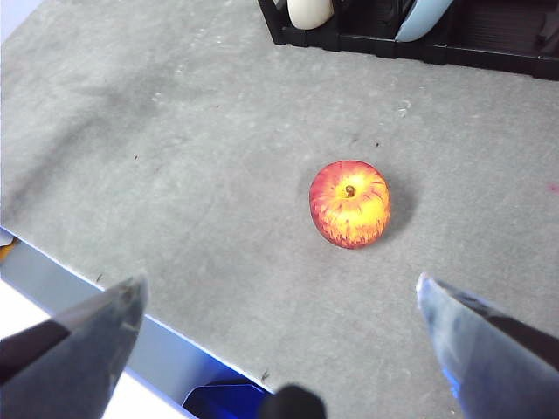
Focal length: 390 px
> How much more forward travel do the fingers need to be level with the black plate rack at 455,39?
0.351 m.
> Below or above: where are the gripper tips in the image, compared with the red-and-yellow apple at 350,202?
Below.
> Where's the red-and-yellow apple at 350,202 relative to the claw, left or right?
Right.
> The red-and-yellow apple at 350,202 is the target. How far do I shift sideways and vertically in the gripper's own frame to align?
Right 0.052 m, down 0.038 m.
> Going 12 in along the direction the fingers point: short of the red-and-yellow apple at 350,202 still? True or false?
False.
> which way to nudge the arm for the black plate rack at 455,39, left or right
Right.
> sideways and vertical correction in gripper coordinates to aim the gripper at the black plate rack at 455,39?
Right 0.184 m, up 0.088 m.
